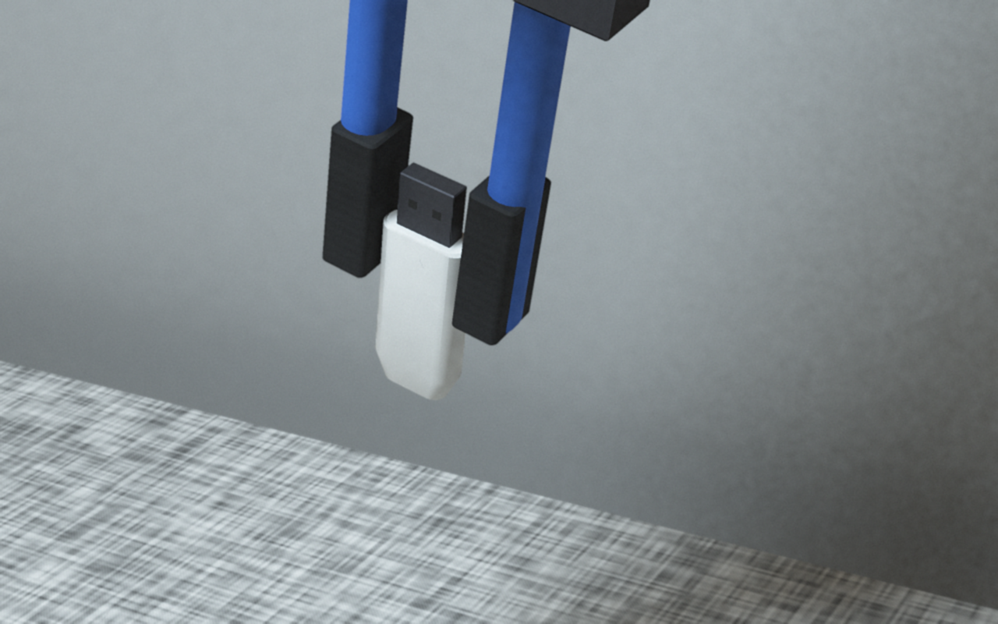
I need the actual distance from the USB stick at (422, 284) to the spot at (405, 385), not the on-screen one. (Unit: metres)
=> Approximately 0.028 meters.
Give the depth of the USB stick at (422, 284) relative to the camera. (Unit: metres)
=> Its depth is about 0.347 meters.
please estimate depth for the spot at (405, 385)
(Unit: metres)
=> 0.367 meters from the camera.
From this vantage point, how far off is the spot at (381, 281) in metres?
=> 0.354 meters, roughly.
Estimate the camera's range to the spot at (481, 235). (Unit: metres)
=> Roughly 0.327 meters.
